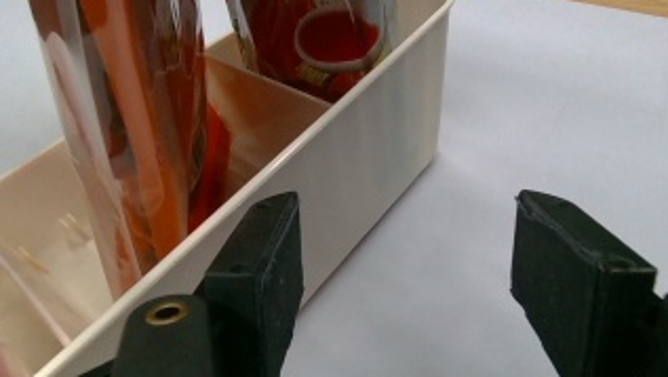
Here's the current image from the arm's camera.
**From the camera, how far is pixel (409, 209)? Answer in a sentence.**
The scene depth at pixel (409, 209) is 23.0 centimetres.

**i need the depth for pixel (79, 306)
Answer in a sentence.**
From the lens, pixel (79, 306) is about 22.3 centimetres away.

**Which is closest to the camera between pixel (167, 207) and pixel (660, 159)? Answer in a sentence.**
Measured from the camera, the closer of pixel (167, 207) and pixel (660, 159) is pixel (167, 207).

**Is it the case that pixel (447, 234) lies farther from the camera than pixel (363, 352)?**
yes

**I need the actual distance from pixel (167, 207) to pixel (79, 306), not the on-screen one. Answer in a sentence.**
Going straight from pixel (167, 207) to pixel (79, 306) covers 13.3 centimetres.

